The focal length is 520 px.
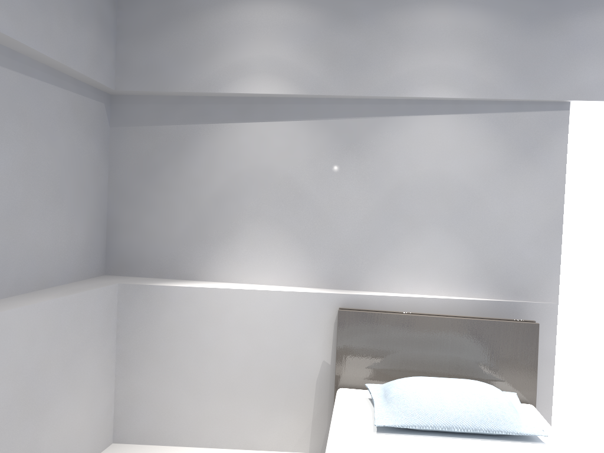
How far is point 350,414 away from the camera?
2.40 metres

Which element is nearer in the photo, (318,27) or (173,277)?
(318,27)

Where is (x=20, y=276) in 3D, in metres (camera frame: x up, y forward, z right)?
(-0.23, 2.42, -1.31)

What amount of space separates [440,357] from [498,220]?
823 mm

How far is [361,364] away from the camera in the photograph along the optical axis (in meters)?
2.78

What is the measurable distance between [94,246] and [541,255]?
254 centimetres

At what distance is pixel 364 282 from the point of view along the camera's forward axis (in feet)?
9.85

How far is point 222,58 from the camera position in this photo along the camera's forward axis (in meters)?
2.98

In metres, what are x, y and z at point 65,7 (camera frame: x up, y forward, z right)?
(1.05, 2.51, -1.13)

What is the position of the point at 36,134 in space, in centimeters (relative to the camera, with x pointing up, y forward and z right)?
(44, 249, -127)

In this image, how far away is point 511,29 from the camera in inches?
111

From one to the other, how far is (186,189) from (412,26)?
159cm

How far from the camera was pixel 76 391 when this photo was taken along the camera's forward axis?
101 inches

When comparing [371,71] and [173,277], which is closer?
[371,71]

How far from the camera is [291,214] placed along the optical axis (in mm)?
3048

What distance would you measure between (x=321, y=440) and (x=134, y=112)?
220 cm

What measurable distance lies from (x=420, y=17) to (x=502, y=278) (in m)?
1.51

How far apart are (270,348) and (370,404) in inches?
25.6

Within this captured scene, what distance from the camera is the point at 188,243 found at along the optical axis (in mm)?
3132

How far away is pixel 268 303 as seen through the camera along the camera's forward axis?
2893 millimetres
